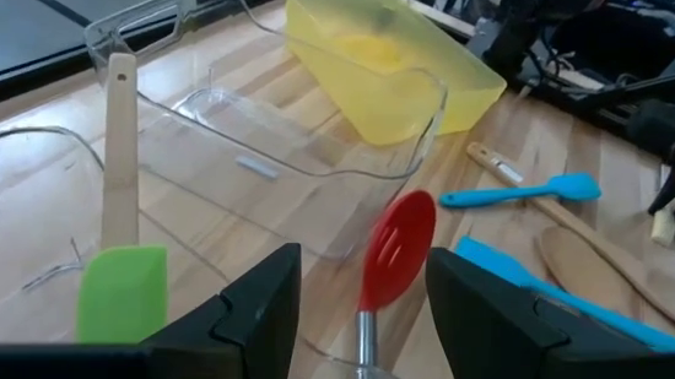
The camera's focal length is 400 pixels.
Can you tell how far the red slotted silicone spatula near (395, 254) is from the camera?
313 millimetres
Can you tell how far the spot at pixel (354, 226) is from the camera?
357 millimetres
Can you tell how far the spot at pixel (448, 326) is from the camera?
90 millimetres
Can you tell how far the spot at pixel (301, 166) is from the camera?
398 millimetres
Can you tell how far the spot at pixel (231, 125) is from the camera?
416 millimetres
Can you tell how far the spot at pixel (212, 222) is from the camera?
324 millimetres
